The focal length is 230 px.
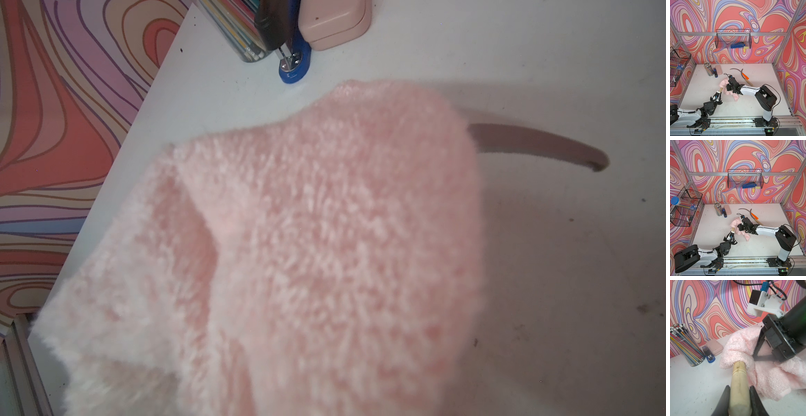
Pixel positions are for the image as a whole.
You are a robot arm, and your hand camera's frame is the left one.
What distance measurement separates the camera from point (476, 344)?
0.446 feet

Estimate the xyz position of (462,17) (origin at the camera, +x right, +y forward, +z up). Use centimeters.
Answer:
(11.8, 19.3, 14.8)

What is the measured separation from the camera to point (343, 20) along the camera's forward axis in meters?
0.219

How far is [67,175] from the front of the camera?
415 millimetres

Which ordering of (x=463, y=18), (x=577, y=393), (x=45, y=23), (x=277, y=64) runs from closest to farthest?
(x=577, y=393)
(x=463, y=18)
(x=277, y=64)
(x=45, y=23)

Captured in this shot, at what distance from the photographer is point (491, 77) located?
171mm

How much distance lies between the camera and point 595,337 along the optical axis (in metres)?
0.117

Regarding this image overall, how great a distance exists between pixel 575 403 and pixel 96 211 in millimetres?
566

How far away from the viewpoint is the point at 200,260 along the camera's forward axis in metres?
0.052

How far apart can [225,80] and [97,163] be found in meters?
0.332

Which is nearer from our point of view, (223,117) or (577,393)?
(577,393)

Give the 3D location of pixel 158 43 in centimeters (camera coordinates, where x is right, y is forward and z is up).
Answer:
(-33.0, 47.2, 31.1)

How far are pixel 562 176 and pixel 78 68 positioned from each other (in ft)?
2.106

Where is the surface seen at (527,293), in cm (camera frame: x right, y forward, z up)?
(11.7, 13.2, -4.6)

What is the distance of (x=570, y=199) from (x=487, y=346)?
3.66 inches

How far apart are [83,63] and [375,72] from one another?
50.1 centimetres

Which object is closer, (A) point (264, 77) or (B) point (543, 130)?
(B) point (543, 130)

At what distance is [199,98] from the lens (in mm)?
339

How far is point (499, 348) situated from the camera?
0.131m

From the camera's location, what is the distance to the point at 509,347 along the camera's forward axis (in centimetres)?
12.9

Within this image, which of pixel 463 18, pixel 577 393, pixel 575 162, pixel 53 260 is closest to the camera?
pixel 577 393

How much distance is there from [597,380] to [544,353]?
2.0 centimetres

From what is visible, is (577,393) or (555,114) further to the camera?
(555,114)
